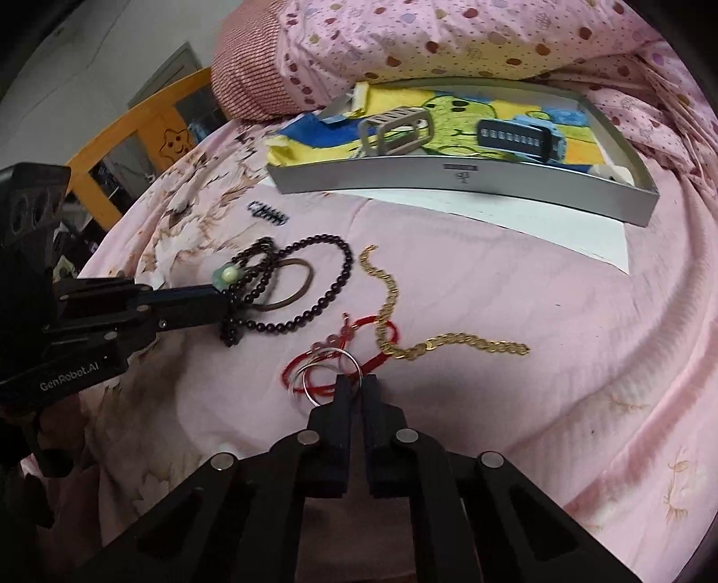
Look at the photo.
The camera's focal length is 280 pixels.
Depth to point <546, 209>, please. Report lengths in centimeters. 15.1 cm.
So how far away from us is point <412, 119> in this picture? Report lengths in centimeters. 17.8 cm.
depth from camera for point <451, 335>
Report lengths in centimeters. 12.7 cm.
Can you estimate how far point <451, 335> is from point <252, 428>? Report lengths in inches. 4.4 in.
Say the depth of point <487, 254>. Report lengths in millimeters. 146 mm.
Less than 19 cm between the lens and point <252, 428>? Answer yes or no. Yes.
